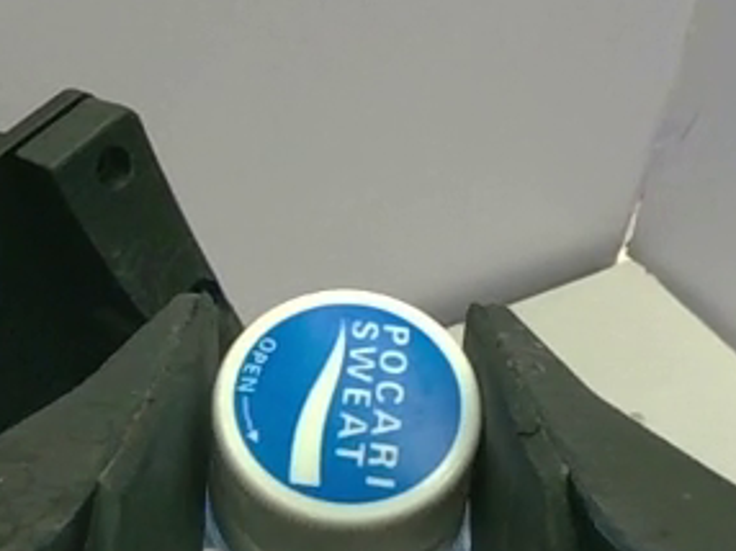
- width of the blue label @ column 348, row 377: 2.4 centimetres.
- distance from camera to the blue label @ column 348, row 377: 12.4 centimetres.
